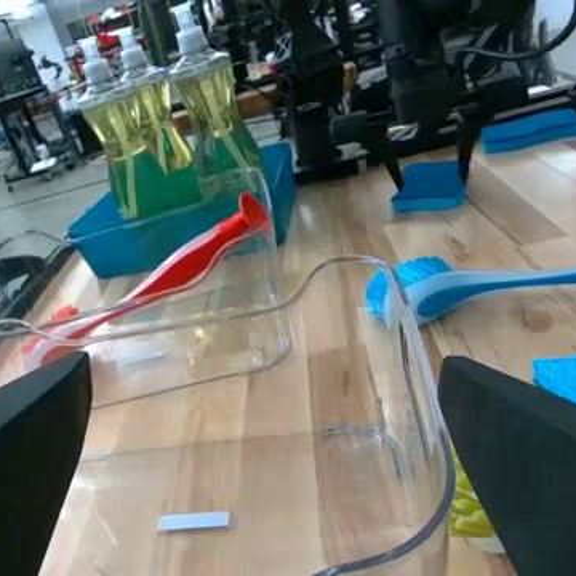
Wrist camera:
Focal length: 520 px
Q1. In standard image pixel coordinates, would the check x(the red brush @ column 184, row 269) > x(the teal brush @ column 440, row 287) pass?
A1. no

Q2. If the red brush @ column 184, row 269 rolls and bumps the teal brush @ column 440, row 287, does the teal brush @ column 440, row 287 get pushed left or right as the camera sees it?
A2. right

